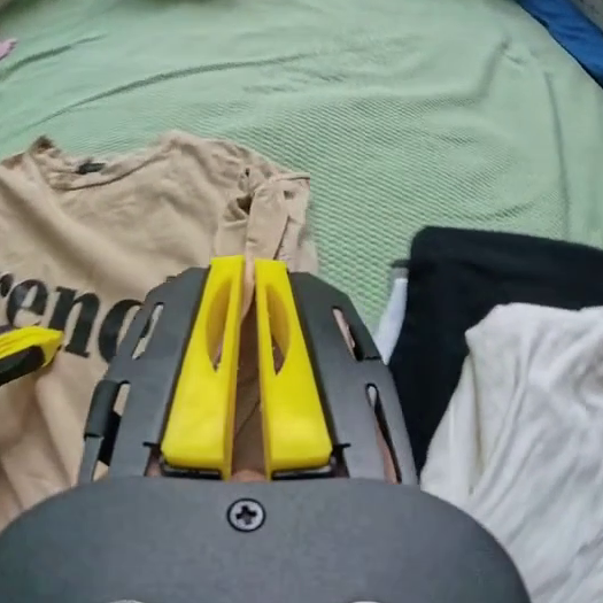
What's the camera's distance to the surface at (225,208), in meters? 0.333 m
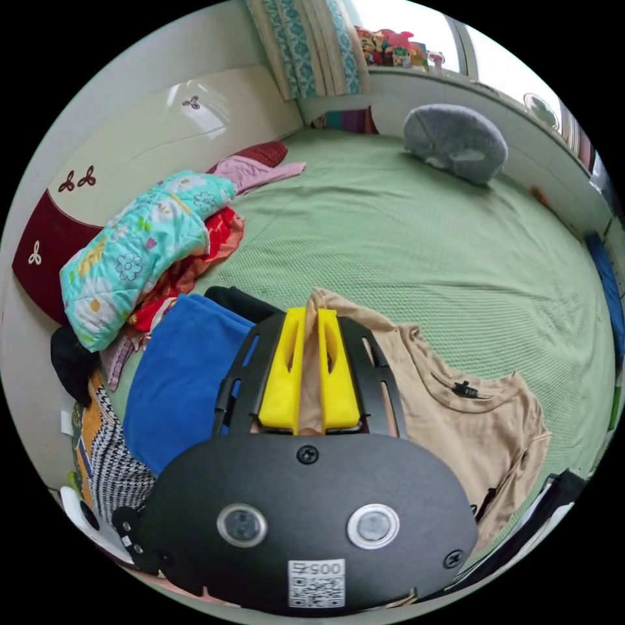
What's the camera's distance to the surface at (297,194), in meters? 0.521 m
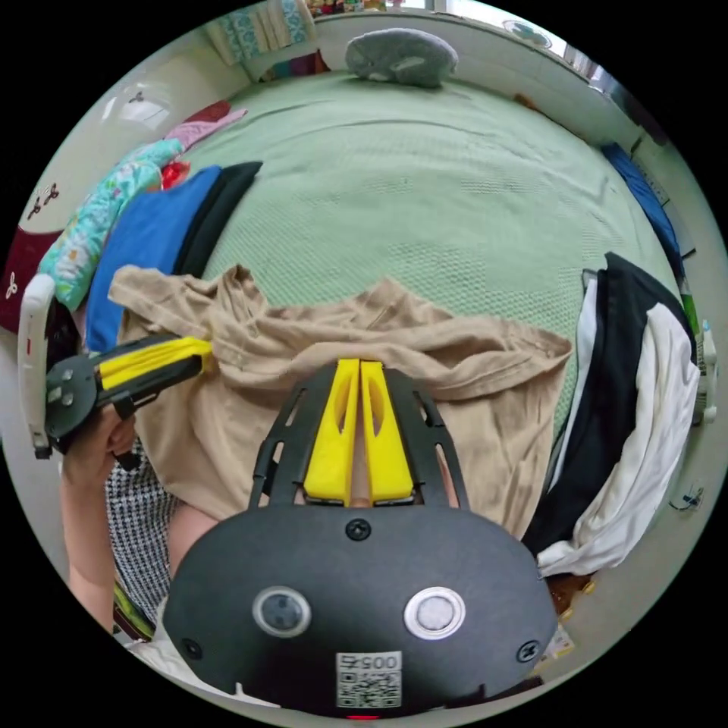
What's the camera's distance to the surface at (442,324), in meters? 0.209 m
